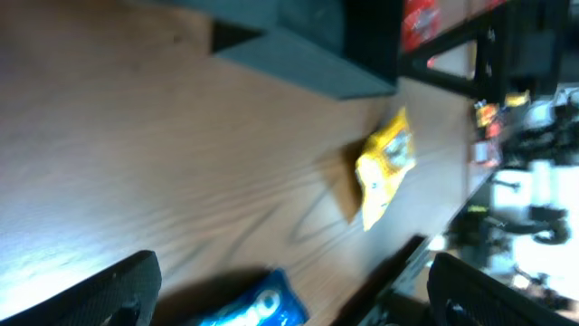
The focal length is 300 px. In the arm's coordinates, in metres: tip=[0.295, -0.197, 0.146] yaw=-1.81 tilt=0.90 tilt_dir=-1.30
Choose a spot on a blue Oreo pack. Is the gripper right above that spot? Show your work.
Blue Oreo pack: at (268, 306)
Spot straight below the gripper: (121, 201)
Offset right in the picture ≈ 0.101 m
Offset up in the picture ≈ -0.100 m
Picture right, in the arm's axes = (cos(yaw), sin(yaw)) = (cos(-1.81), sin(-1.81)) = (-0.237, -0.972)
Picture up, in the arm's axes = (-sin(yaw), cos(yaw)) = (0.972, -0.237)
Move = offset right × picture right + offset up × picture up = 0.101 × (-0.237, -0.972) + (-0.100) × (0.972, -0.237) = (-0.121, -0.074) m
Target = tip + move = (0.295, -0.197) + (-0.121, -0.074) = (0.174, -0.271) m
Distance to move = √((-0.121)² + (-0.074)²) = 0.142 m
Lined up (within 0.02 m)? 0.142 ≥ 0.02, so no
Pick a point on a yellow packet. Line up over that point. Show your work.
Yellow packet: at (386, 159)
Spot straight below the gripper: (121, 201)
Offset right in the picture ≈ 0.332 m
Offset up in the picture ≈ 0.020 m
Picture right, in the arm's axes = (cos(yaw), sin(yaw)) = (cos(-1.81), sin(-1.81)) = (-0.237, -0.972)
Picture up, in the arm's axes = (-sin(yaw), cos(yaw)) = (0.972, -0.237)
Move = offset right × picture right + offset up × picture up = 0.332 × (-0.237, -0.972) + 0.020 × (0.972, -0.237) = (-0.059, -0.327) m
Target = tip + move = (0.295, -0.197) + (-0.059, -0.327) = (0.236, -0.524) m
Distance to move = √((-0.059)² + (-0.327)²) = 0.332 m
Lined up to begin with (within 0.02 m)? 0.332 ≥ 0.02, so no
